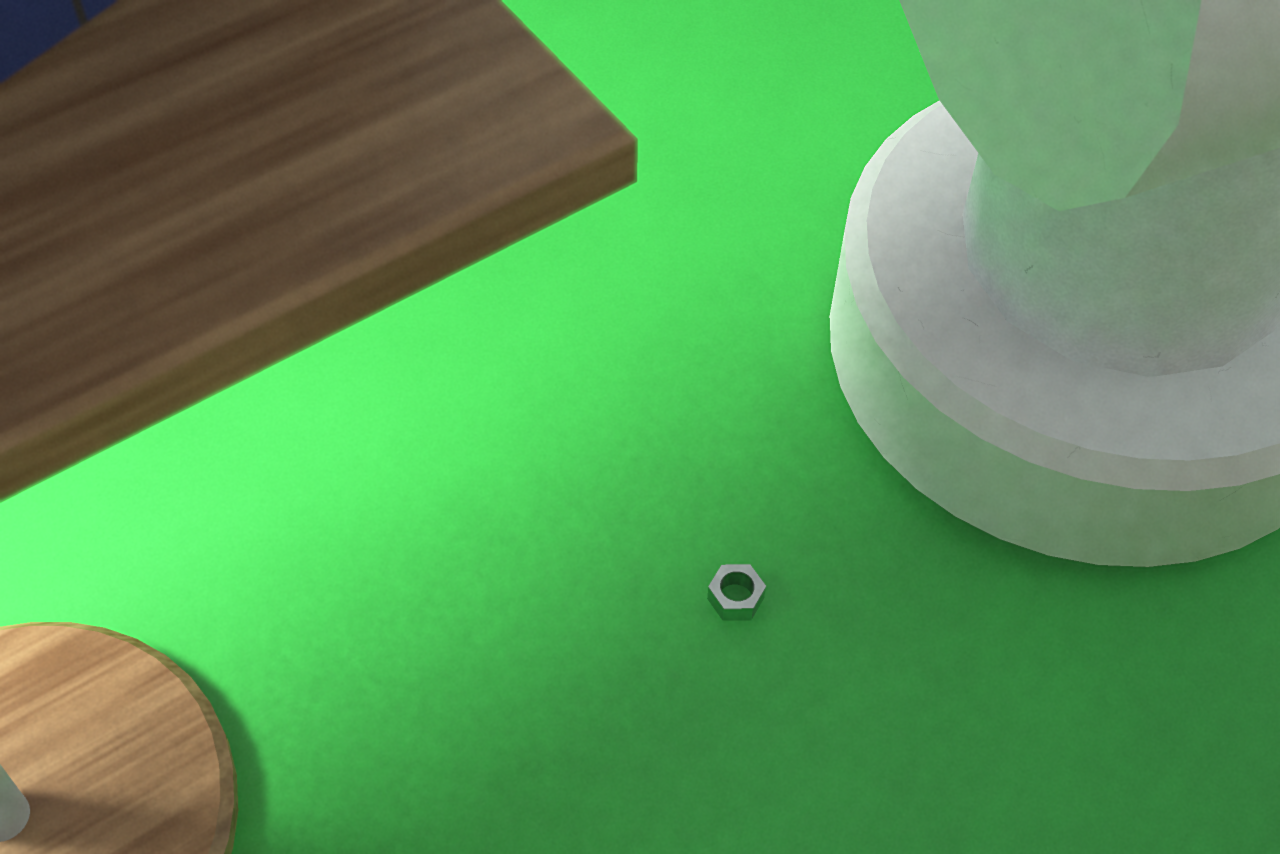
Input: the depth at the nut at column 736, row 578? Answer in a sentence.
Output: Relative to the camera, the nut at column 736, row 578 sits at a depth of 0.316 meters.
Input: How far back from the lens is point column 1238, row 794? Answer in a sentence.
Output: The camera is separated from point column 1238, row 794 by 0.294 meters.
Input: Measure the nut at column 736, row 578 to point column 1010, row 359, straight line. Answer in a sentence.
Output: The Euclidean distance from the nut at column 736, row 578 to point column 1010, row 359 measures 0.067 meters.
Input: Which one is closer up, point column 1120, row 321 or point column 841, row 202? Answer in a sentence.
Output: The nearer to the camera, of point column 1120, row 321 and point column 841, row 202, is point column 1120, row 321.
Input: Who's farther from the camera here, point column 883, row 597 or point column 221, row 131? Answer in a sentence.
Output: Looking at point column 883, row 597 and point column 221, row 131, the one further back is point column 883, row 597.
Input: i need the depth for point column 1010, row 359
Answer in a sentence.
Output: In this image, the depth of point column 1010, row 359 is roughly 0.307 meters.
